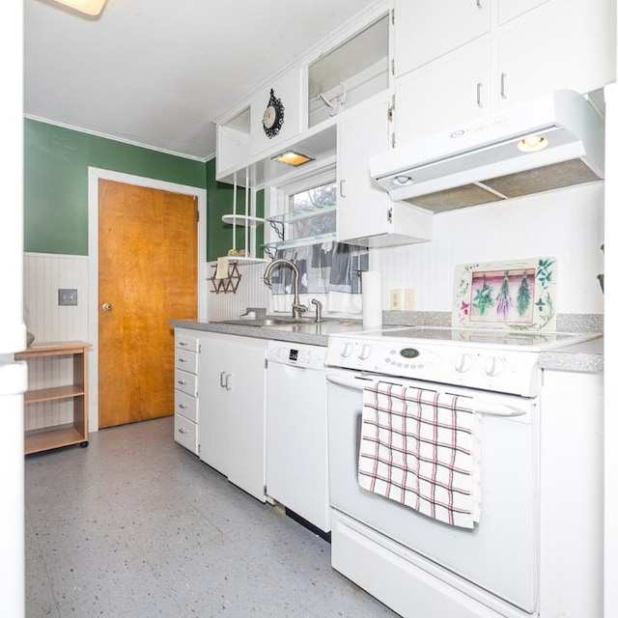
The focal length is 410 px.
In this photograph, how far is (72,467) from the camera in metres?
2.56

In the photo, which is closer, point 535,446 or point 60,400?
point 535,446

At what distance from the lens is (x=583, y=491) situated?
102 centimetres

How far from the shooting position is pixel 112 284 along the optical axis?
3402mm

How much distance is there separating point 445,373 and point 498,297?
0.73 m

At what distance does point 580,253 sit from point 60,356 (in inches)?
133

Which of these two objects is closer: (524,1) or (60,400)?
(524,1)

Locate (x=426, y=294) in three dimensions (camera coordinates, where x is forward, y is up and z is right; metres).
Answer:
(2.04, 0.07, 0.59)

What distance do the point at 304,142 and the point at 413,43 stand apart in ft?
2.57

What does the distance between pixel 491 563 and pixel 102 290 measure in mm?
3246

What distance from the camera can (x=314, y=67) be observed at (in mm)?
2332

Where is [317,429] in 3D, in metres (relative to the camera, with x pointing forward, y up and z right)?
(1.67, -0.49, 0.03)

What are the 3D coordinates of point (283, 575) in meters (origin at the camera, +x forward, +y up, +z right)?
(1.56, -1.02, -0.10)

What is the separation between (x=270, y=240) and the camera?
3.15 meters

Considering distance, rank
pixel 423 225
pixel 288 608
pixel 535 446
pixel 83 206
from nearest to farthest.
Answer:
1. pixel 535 446
2. pixel 288 608
3. pixel 423 225
4. pixel 83 206

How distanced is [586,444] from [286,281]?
7.03ft

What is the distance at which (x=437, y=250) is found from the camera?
6.58 ft

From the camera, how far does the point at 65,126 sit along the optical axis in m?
3.20

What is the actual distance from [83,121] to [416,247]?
2.75 meters

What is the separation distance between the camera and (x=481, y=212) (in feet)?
6.04

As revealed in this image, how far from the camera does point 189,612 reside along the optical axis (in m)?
1.37

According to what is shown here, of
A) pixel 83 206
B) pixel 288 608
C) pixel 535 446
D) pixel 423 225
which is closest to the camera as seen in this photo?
pixel 535 446

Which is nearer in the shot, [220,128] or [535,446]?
[535,446]
